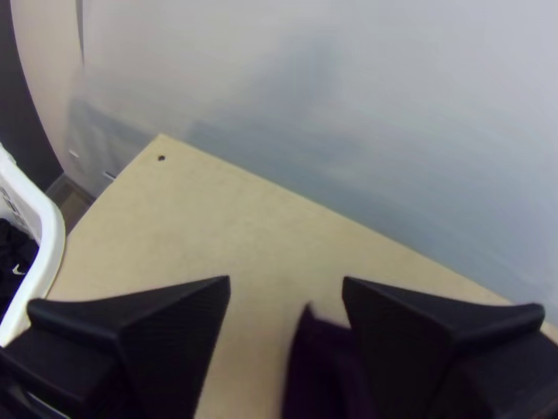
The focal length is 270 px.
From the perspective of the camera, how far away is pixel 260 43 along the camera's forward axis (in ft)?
0.882

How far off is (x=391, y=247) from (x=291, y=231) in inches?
3.73

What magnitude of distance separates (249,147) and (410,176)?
23.0cm

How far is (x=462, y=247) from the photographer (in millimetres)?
349

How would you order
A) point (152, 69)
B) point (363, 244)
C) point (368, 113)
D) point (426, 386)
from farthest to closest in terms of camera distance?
1. point (152, 69)
2. point (368, 113)
3. point (363, 244)
4. point (426, 386)

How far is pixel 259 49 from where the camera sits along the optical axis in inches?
10.80

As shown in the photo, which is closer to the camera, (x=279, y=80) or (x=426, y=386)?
(x=426, y=386)

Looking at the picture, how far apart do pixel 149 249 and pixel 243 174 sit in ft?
0.346

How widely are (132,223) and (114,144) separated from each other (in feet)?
1.554

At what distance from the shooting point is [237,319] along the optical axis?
0.547 feet

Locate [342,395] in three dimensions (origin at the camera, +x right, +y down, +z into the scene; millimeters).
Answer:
(42, 127, 147)

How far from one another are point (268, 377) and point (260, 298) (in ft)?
0.183

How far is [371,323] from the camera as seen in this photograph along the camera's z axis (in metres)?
0.078

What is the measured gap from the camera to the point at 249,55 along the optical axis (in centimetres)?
28.5

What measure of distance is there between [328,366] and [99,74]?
23.42 inches

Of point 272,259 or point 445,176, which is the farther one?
point 445,176

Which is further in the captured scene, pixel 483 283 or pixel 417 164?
pixel 483 283

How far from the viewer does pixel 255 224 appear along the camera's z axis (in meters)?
0.212

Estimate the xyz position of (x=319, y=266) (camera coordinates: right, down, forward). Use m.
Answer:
(0.031, 0.044, 0.202)

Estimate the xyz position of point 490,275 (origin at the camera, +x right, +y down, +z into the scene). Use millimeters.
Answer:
(375, 115, 354)

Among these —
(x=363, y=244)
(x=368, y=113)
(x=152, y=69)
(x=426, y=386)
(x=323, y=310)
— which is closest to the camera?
(x=426, y=386)

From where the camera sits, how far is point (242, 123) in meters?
0.362

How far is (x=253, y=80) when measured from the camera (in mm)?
308
